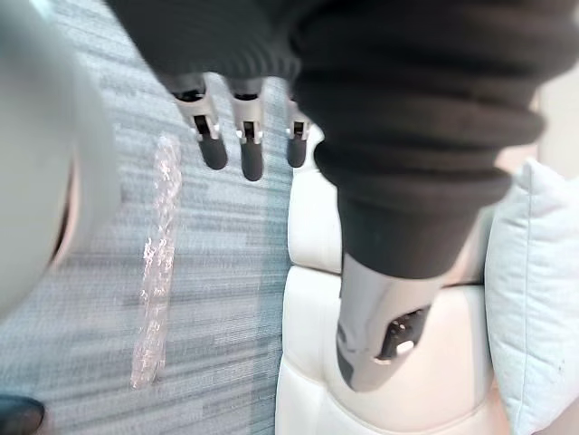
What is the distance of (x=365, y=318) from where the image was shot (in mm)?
76

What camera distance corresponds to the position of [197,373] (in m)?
0.584

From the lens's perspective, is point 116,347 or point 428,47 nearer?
point 428,47

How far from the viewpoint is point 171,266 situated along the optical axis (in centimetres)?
55.8

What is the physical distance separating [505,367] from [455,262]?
518 millimetres

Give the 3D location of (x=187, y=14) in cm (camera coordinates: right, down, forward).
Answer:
(-2.3, -4.4, 5.8)

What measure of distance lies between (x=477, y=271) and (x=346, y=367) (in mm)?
464

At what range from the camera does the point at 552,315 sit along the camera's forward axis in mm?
384

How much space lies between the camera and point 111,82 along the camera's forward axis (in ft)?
1.706

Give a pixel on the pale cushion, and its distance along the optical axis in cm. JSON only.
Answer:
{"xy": [534, 290], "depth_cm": 40.4}

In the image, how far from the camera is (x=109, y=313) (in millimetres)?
497

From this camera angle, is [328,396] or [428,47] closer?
[428,47]

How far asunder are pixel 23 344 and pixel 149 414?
0.830 feet

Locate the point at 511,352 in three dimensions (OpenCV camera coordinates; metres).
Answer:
(0.338, 0.202, 0.427)

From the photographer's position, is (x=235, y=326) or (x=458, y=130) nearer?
(x=458, y=130)

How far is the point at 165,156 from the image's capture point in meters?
0.564

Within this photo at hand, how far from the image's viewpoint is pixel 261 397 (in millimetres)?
671
